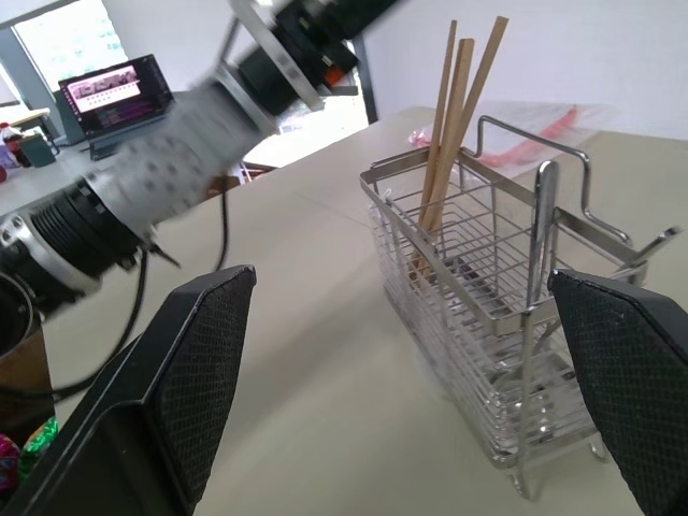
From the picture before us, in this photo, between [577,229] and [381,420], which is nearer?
[577,229]

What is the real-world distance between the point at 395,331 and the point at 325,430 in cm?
11.3

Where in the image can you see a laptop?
[113,91]

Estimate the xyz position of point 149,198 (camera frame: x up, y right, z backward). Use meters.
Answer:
(0.036, -0.113, -0.254)

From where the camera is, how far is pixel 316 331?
0.414 meters

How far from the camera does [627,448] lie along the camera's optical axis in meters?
0.073

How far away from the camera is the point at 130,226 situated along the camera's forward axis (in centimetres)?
25.7

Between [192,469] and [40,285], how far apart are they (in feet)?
0.776

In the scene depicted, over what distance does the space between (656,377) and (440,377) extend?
283 millimetres

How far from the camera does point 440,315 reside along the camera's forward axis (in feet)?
0.931

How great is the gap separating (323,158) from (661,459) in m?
0.768

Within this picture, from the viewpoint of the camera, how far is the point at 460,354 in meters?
0.266

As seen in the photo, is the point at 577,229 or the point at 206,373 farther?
the point at 577,229

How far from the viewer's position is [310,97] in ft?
0.828

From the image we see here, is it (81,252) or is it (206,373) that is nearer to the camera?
(206,373)

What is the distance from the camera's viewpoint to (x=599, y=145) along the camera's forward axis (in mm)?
586

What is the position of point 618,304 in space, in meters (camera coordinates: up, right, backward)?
(-0.008, 0.050, -0.076)

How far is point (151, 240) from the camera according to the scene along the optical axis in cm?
27.4
